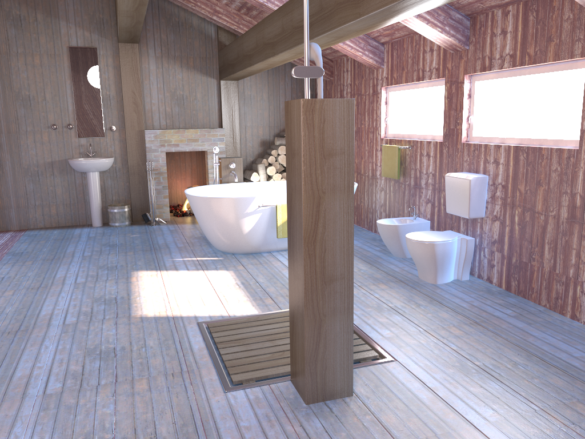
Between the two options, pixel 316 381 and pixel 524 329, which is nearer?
pixel 316 381

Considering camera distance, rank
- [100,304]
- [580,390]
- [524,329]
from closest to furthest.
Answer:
[580,390], [524,329], [100,304]

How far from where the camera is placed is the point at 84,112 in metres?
6.90

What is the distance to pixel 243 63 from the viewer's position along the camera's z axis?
592 centimetres

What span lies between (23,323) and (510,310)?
351 cm

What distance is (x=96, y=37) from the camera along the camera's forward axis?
268 inches

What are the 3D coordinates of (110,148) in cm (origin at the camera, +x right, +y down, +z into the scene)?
(-256, -99, 712)

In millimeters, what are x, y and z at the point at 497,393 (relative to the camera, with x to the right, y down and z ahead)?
(1047, 887, 2582)

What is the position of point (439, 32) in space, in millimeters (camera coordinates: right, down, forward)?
(1226, -1559, 4221)

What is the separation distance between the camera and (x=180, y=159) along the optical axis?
859cm

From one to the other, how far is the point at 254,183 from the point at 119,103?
241 cm

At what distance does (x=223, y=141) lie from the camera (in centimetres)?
740

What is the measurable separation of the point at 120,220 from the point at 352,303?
5.19 meters

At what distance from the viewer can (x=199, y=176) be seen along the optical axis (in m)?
8.74

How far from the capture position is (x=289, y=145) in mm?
2445

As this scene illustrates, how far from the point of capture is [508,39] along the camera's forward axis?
3.87 metres

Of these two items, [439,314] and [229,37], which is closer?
[439,314]

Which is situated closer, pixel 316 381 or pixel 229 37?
pixel 316 381

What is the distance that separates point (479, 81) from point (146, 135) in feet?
14.8

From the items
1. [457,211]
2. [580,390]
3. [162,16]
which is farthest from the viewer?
[162,16]

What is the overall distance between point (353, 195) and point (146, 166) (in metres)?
5.42

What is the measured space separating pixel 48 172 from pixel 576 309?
6.43 meters

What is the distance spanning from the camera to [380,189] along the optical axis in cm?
607
